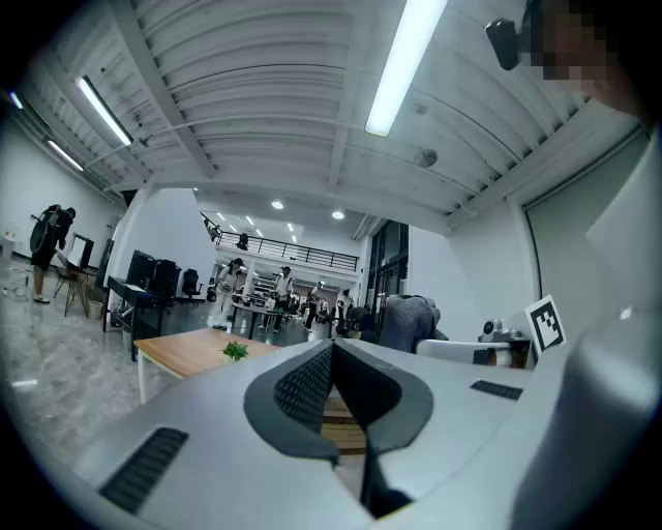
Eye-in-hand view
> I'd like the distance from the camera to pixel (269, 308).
~99.9 inches.
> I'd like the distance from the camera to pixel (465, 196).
~65.8 inches.
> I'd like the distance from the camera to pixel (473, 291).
~65.6 inches.
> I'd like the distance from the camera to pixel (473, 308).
~63.2 inches.
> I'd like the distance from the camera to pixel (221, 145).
~60.2 inches.
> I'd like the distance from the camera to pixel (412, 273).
~127.3 inches.
